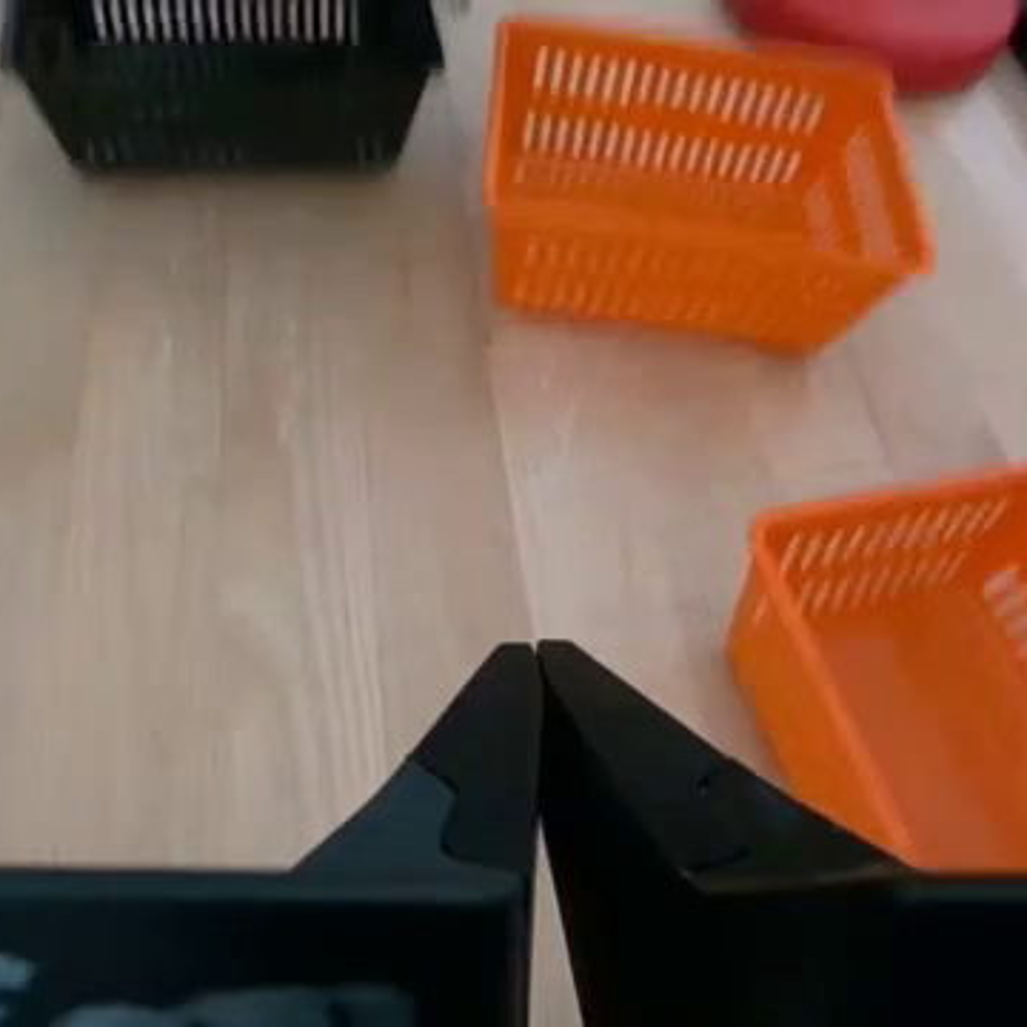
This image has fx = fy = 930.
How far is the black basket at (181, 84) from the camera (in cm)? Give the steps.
True span: about 13.8 cm
Edge pixels: (27, 85), (423, 85)
Span in the image = 423 - 27 = 396 px
Depth = focal length * true span / span in the image = 930 * 13.8 / 396 = 32.4 cm
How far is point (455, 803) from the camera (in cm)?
6.6
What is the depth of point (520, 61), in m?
0.35
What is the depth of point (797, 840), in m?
0.06
